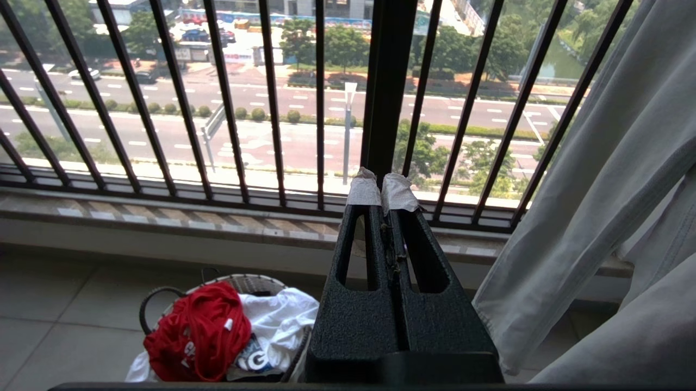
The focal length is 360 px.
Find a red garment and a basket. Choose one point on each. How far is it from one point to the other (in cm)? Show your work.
Red garment: pixel (194, 348), depth ≈ 78.2 cm
Basket: pixel (250, 284), depth ≈ 101.8 cm
Gap in the image plane ≈ 10.3 cm
Depth gap = 101.8 - 78.2 = 23.6 cm
Total distance = √(gap in the image plane² + depth gap²) = √(10.3² + 23.6²) = 25.7 cm
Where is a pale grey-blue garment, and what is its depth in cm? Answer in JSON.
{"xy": [627, 158], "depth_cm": 46.3}
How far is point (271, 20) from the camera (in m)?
0.847
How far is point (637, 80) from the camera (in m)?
0.467
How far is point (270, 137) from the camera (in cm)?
109.6
